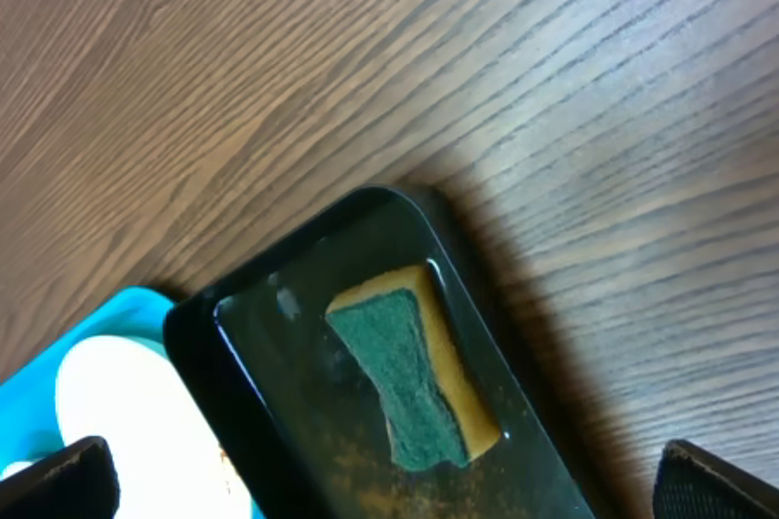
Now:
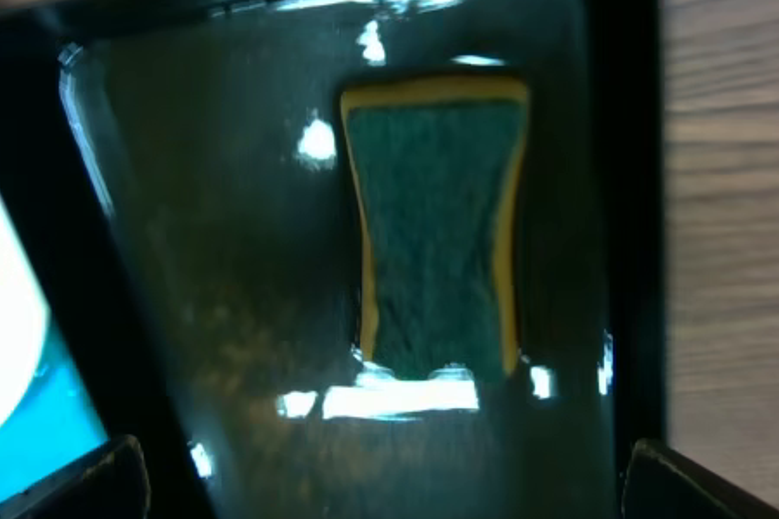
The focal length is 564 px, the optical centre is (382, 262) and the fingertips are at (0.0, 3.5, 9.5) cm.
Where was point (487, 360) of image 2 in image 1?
[454, 450]
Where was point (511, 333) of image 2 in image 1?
[475, 422]
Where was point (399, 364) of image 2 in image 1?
[406, 458]
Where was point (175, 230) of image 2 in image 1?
[287, 389]
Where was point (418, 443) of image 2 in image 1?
[471, 512]
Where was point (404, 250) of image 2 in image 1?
[383, 386]
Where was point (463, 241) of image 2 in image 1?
[411, 375]
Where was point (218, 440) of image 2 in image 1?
out of view
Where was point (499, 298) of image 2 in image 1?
[451, 403]
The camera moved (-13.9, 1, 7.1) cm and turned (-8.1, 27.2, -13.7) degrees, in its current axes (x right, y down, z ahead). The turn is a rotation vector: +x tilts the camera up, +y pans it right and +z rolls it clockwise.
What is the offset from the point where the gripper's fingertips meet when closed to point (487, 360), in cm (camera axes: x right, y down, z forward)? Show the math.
Same point in image 1: (454, 450)
Lens distortion: small
With the camera's turn undone = (454, 450) rotated by (8.1, -27.2, 13.7) degrees = (142, 353)
Shift in x = 142 − 487 = -345 px
Pixels from centre = 142 − 382 = -240 px
Depth = (focal length × move right − pixels from centre × move ahead) / shift = (564 × (-13.9) − (-240) × 7.1) / (-345) = (-7839.6 − (-1704)) / (-345) = -6135.6 / (-345) = 17.8 cm
Right of the camera = (x − centre x) × depth / focal length = (487 − 382) × 17.8 / 564 = 3.3 cm
Down from the camera = (y − centre y) × depth / focal length = (360 − 262) × 17.8 / 564 = 3.1 cm
Offset = (right, down, depth) − fingertips = (3.3, 3.1, 17.8) − (0.0, 3.5, 9.5) = (3.3, -0.4, 8.3) cm
If I closed now, would that point be between the fingertips? no
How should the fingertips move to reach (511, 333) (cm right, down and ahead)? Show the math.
Same point in image 1: (475, 422)
Lens distortion: small
With the camera's turn undone = (475, 422) rotated by (8.1, -27.2, 13.7) degrees = (171, 328)
Shift in x = 171 − 511 = -340 px
Pixels from centre = 171 − 382 = -211 px
Depth = (focal length × move right − pixels from centre × move ahead) / shift = (564 × (-13.9) − (-211) × 7.1) / (-340) = (-7839.6 − (-1498.1)) / (-340) = -6341.5 / (-340) = 18.7 cm
Right of the camera = (x − centre x) × depth / focal length = (511 − 382) × 18.7 / 564 = 4.3 cm
Down from the camera = (y − centre y) × depth / focal length = (333 − 262) × 18.7 / 564 = 2.4 cm
Offset = (right, down, depth) − fingertips = (4.3, 2.4, 18.7) − (0.0, 3.5, 9.5) = (4.3, -1.1, 9.2) cm
If I closed now, would that point be between the fingertips? no
